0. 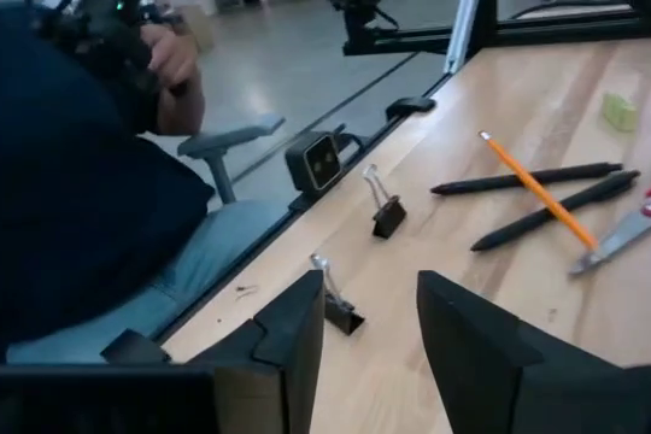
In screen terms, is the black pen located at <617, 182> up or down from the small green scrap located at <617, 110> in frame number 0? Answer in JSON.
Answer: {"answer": "down"}
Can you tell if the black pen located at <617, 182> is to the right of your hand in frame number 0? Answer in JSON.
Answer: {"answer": true}
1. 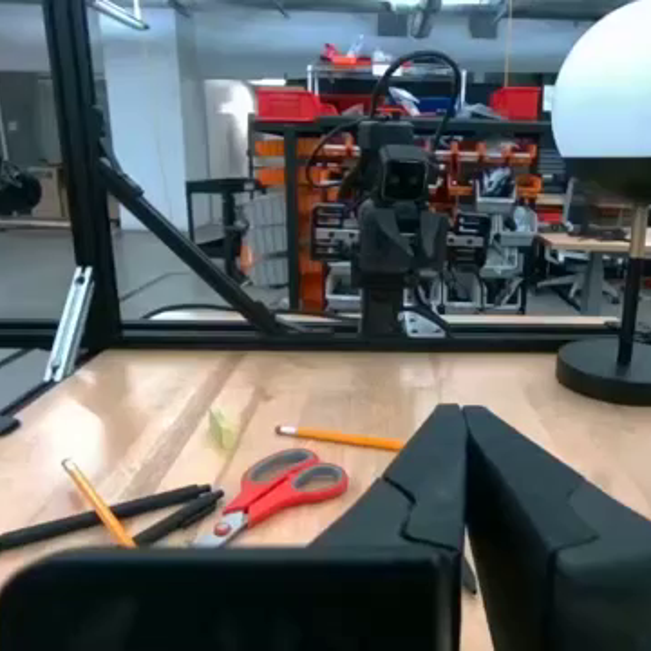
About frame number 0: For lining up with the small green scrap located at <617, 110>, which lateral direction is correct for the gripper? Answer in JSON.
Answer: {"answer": "right"}
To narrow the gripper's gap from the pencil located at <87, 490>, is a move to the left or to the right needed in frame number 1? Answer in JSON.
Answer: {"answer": "left"}
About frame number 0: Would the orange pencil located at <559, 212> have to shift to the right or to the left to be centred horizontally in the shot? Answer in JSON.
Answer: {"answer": "left"}
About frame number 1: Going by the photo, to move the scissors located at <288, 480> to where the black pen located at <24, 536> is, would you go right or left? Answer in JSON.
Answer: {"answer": "left"}
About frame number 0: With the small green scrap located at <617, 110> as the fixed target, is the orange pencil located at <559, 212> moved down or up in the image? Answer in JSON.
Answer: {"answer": "up"}
